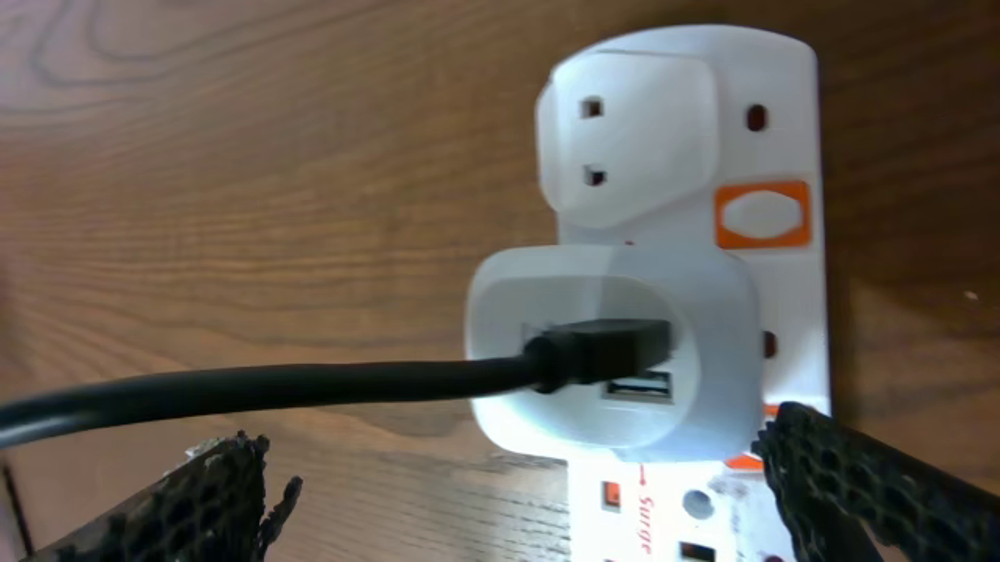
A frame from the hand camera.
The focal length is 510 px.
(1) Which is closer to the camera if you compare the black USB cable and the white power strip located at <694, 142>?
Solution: black USB cable
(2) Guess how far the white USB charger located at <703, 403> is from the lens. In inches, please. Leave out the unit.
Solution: 3.9
